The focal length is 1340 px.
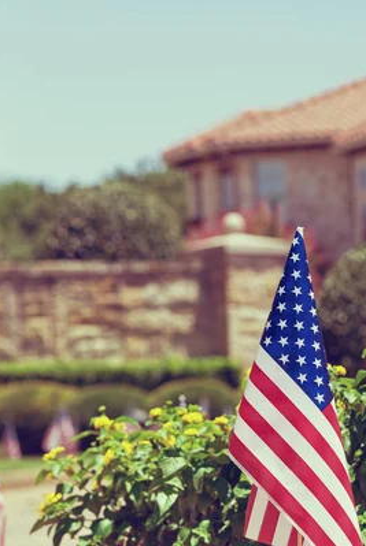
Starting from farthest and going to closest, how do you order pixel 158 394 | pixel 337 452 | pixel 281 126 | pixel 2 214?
pixel 2 214 → pixel 281 126 → pixel 158 394 → pixel 337 452

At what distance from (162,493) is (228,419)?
1.80ft

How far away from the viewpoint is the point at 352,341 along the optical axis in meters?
22.9

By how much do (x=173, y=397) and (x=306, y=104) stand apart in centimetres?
1590

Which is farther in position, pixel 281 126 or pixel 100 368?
pixel 281 126

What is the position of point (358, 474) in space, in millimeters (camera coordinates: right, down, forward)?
(865, 993, 6555)

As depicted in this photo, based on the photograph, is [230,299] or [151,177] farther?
[151,177]

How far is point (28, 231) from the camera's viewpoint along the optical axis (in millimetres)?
51325

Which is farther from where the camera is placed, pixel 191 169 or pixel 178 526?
pixel 191 169

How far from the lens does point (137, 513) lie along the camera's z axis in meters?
7.05

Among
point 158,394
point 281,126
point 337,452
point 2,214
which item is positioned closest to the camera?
point 337,452

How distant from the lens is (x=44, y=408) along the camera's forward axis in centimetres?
2086

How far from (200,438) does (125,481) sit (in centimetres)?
45

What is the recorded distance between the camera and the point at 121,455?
7.03 meters

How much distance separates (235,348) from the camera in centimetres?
2276

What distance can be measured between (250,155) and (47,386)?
1333 centimetres

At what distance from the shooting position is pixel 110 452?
6.95 meters

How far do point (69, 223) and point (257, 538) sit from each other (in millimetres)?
18513

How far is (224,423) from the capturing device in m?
6.99

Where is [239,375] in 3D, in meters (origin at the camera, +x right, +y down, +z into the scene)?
(0.94, 1.72, 22.35)

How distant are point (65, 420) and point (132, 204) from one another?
7249 mm

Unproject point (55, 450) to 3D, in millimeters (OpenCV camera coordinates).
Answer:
(-673, 941, 7051)

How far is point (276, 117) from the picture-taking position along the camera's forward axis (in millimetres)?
34373
